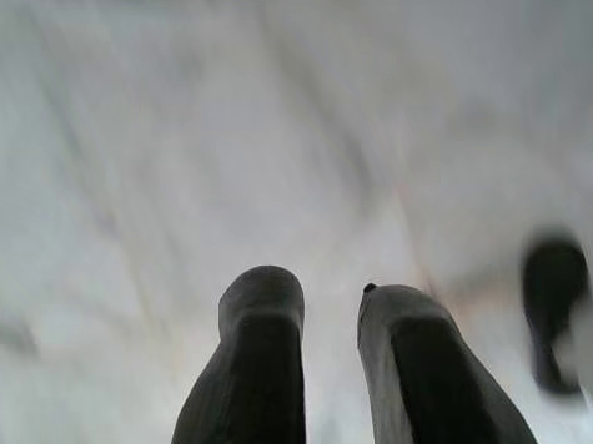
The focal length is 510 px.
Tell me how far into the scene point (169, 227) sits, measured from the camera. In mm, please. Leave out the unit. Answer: 731
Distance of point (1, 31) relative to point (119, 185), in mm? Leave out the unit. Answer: 368
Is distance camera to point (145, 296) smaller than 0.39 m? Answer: Nope.
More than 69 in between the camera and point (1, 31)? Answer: Nope.
